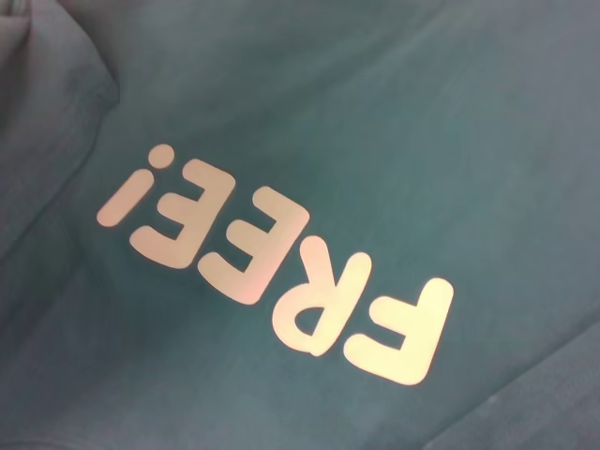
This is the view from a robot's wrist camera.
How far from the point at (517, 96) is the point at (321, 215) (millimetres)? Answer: The Euclidean distance from the point at (321, 215) to the point at (517, 96) measures 110mm.
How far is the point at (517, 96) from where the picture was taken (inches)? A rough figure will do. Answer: Along the camera's viewing axis, the point at (517, 96) is 11in out.
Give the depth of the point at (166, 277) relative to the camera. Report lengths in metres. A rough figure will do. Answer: Along the camera's viewing axis, the point at (166, 277) is 0.27m out.
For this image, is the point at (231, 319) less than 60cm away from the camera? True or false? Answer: True.
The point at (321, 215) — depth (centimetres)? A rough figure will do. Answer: Looking through the camera, the point at (321, 215) is about 27cm away.
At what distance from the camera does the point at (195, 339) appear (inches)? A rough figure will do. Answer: Along the camera's viewing axis, the point at (195, 339) is 10in out.
